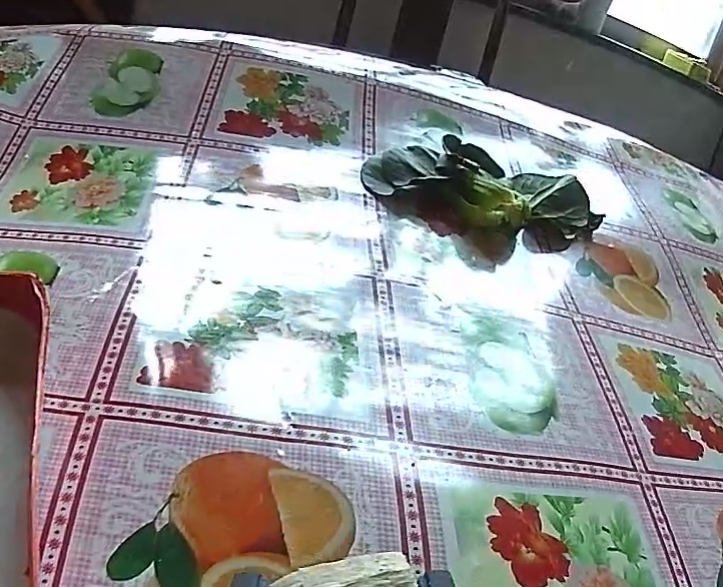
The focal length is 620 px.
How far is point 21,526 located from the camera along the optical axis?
16.9 centimetres

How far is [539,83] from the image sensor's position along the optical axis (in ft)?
5.192

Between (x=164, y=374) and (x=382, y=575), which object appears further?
(x=164, y=374)

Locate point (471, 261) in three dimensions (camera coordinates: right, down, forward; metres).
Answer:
(0.068, -0.021, 0.381)

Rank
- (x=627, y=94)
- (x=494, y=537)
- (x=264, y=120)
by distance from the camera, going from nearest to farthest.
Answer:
(x=494, y=537) < (x=264, y=120) < (x=627, y=94)

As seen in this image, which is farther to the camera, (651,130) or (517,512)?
(651,130)

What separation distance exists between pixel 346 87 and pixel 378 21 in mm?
1084

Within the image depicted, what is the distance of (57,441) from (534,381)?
0.223 meters

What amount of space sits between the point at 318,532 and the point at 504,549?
0.234 ft

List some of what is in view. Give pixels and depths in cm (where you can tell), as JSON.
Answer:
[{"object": "fruit-print tablecloth", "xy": [572, 395], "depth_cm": 30.2}, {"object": "red-rimmed tray", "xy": [26, 410]}, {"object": "leafy green vegetable", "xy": [487, 189], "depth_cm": 40.7}]

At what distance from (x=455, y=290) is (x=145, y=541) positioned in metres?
0.226

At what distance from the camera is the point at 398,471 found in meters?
0.232

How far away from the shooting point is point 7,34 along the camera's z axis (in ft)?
1.469

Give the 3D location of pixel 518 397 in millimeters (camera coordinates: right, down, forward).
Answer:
(76, 48, 290)

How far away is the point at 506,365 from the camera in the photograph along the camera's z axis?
1.008ft

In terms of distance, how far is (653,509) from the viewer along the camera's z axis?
249mm

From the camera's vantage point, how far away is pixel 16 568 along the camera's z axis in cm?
15.6

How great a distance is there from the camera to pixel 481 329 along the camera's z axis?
12.89 inches
